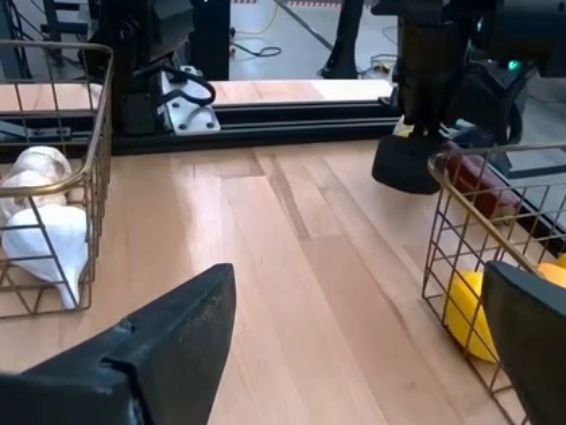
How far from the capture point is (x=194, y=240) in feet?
1.26

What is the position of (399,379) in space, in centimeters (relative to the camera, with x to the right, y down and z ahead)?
(8.1, 11.6, 29.7)

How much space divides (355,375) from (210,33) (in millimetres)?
2010

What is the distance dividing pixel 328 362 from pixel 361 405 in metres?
0.04

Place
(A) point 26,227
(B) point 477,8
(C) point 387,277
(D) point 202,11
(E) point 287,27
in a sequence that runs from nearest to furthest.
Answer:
(A) point 26,227 → (B) point 477,8 → (C) point 387,277 → (D) point 202,11 → (E) point 287,27

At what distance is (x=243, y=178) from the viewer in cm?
46.7

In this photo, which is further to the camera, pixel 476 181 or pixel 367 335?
pixel 476 181

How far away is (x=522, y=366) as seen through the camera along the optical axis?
0.09m

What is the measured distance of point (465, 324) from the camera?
0.30 m

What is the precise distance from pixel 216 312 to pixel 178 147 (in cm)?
42.2

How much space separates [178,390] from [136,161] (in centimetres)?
42.8

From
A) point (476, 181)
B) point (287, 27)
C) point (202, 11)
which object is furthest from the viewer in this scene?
point (287, 27)

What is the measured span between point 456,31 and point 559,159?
100.78 inches

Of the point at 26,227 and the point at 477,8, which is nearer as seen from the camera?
the point at 26,227

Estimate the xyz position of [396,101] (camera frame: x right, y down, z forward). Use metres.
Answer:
(0.111, -0.108, 0.419)

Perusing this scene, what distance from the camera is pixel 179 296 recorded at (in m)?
0.09

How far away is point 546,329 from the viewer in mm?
77

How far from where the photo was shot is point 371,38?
363.9 cm

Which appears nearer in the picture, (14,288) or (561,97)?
(14,288)

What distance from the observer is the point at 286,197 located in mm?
448

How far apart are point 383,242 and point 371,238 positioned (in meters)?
0.01

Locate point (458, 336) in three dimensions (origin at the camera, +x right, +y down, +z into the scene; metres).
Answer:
(0.127, 0.089, 0.307)

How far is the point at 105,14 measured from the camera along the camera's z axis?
40.3cm
